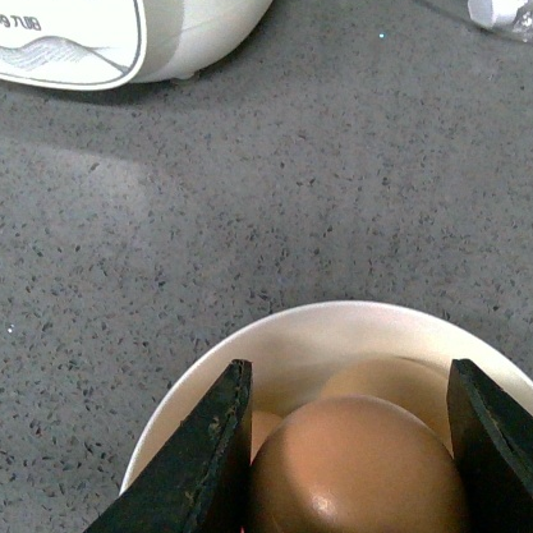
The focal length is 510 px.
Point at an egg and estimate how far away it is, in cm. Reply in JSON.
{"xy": [357, 483], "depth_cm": 7.9}
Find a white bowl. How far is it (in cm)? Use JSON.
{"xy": [301, 345], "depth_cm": 15.0}
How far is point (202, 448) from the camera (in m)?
0.073
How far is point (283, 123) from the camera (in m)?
0.268
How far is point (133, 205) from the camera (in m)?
0.238
